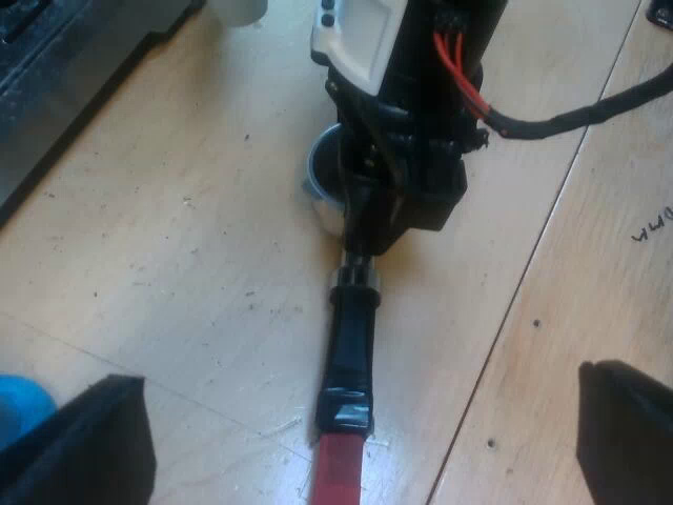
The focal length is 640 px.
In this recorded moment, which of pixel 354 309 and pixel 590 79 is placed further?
pixel 590 79

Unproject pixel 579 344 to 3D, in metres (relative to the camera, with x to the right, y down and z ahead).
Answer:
(0.125, 0.040, 0.340)

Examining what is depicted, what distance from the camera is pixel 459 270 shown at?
1.150 ft

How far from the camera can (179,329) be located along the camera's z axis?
32.0cm

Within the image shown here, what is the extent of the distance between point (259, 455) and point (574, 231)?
214 mm

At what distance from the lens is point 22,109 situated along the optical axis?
30.2cm

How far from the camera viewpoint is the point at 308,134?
377 millimetres

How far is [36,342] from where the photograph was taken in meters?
0.310

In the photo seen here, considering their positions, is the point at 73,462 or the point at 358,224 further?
the point at 358,224

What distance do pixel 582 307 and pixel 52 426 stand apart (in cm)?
30.7

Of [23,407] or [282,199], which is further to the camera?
[282,199]

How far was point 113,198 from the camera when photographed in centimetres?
34.5

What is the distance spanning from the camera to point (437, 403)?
12.57 inches

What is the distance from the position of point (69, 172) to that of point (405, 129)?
0.205 metres

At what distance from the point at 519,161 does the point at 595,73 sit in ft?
0.306

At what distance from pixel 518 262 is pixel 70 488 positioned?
0.985 ft

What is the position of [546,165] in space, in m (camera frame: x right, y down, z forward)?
(0.121, -0.062, 0.386)

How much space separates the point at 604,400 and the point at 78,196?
306 millimetres

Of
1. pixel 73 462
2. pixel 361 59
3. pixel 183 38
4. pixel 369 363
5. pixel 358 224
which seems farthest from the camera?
pixel 183 38

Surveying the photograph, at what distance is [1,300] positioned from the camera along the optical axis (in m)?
0.316

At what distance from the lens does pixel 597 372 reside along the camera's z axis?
11.1cm

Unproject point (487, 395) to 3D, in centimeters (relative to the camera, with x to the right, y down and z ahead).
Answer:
(7.2, 6.4, 32.4)

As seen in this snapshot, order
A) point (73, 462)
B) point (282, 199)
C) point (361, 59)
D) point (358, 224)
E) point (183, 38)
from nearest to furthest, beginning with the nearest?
1. point (73, 462)
2. point (361, 59)
3. point (358, 224)
4. point (282, 199)
5. point (183, 38)
